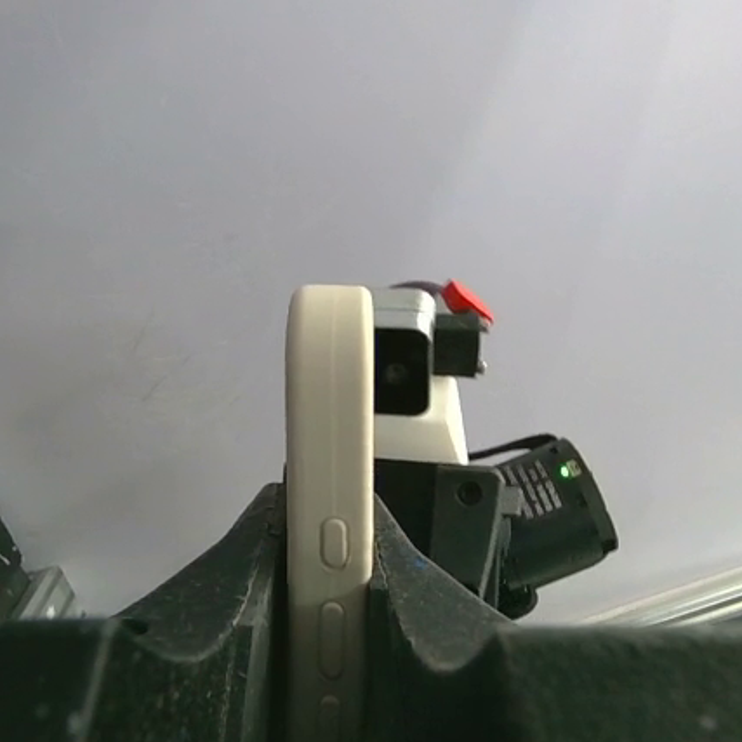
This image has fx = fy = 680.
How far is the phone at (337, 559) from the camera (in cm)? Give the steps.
Actual size ≈ 1.2 cm
Endpoints: (286, 559), (372, 560)
Size in the image = √((372 − 286)² + (560 − 559)²) = 86 px
Distance from the camera = focal length × actual size ÷ size in the image = 680 × 1.2 ÷ 86 = 9.5 cm
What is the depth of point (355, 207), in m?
0.616
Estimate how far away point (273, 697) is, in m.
0.088
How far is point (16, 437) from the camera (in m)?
0.669
